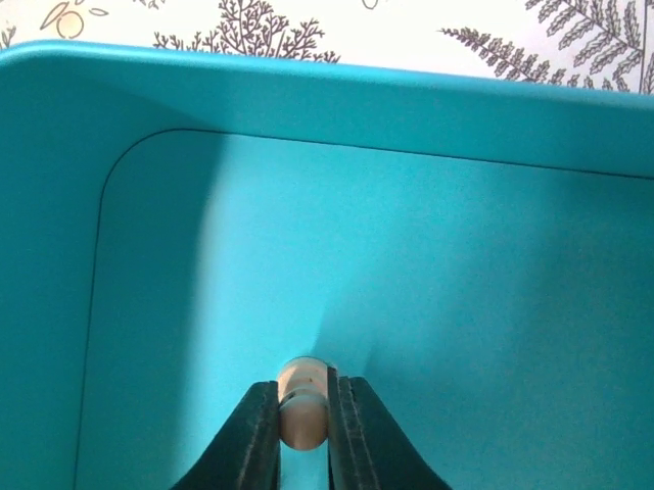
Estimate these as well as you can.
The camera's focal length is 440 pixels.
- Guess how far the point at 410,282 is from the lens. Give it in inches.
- About 4.6 inches from the camera.
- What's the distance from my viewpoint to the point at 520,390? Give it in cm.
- The depth is 11.7 centimeters.
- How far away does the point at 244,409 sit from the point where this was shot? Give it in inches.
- The camera is 2.9 inches from the point at 244,409.
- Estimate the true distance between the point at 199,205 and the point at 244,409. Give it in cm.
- roughly 6.0 centimeters
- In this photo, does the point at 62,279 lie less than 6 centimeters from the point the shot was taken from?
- no
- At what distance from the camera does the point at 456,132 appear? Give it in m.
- 0.091 meters or so.
